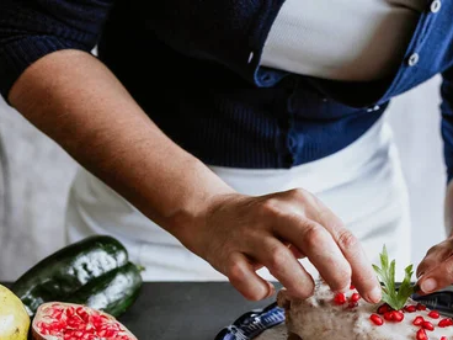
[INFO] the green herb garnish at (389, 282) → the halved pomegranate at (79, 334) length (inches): 9.3
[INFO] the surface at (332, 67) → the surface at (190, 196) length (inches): 9.2
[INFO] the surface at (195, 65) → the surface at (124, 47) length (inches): 2.9
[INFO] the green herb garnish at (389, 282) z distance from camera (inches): 35.3
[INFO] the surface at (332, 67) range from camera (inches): 42.0
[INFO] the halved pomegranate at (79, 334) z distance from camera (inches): 34.3
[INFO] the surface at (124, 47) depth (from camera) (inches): 43.0
